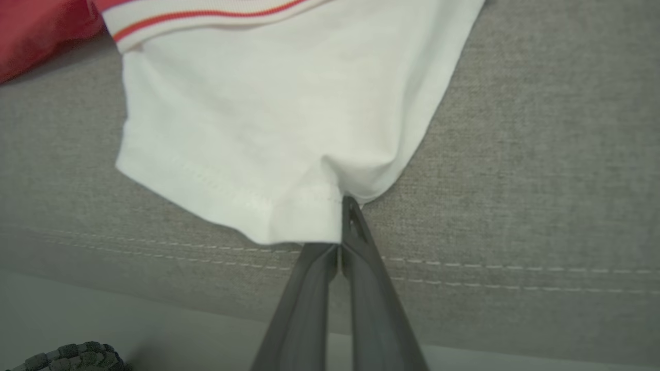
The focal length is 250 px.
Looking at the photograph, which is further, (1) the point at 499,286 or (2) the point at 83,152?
(2) the point at 83,152

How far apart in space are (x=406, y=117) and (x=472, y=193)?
3.2 cm

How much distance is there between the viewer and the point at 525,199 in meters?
0.08

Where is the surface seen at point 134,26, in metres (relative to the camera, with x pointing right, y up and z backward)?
(-0.069, 0.056, -0.087)

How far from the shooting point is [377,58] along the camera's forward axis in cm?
8.2

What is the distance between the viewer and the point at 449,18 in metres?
0.08

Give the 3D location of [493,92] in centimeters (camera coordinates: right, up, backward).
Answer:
(5.2, 2.9, -8.0)

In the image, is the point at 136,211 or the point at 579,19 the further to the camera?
the point at 136,211

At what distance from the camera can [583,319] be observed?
0.08m

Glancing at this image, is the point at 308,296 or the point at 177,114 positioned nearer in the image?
the point at 308,296

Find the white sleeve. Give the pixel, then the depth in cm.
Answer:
(268, 129), 9.3 cm

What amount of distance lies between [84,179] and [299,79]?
115 mm

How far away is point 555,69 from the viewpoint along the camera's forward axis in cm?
7.6

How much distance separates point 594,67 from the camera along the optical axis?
74 mm

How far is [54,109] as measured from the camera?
4.82 inches

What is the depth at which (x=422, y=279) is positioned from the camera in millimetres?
87

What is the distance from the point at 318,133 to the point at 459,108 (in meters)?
0.05

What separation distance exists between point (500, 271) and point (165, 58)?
136mm
